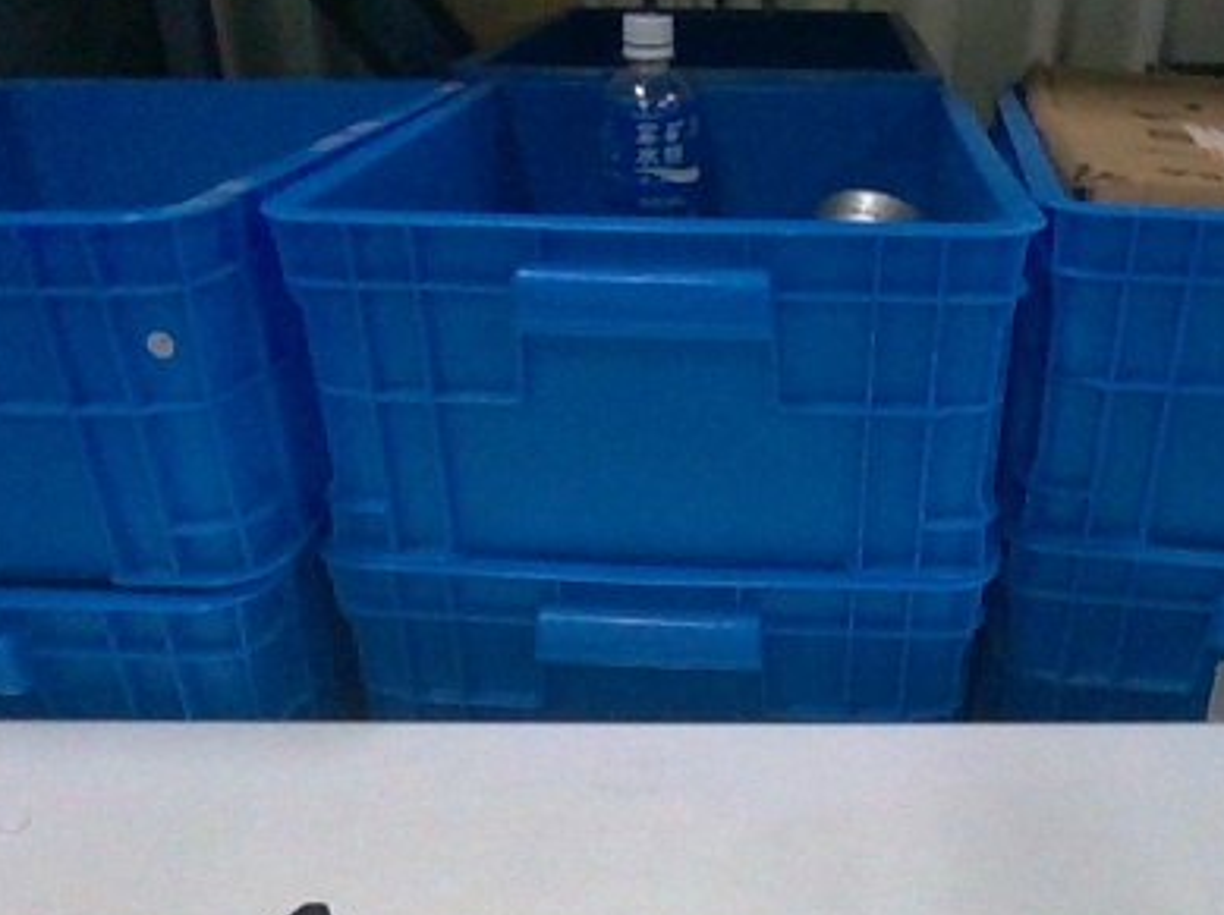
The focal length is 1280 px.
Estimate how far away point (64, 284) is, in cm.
48.3
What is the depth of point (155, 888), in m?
0.476
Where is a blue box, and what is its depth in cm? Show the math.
Position in the image: (747, 385)
Opposite edges: (309, 323), (1008, 323)
Span in pixels = 1008 - 309 = 699 px
Real span: about 29.0 cm
Distance from the camera = focal length * real span / span in pixels = 1280 * 29.0 / 699 = 53.1 cm
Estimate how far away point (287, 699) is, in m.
0.600
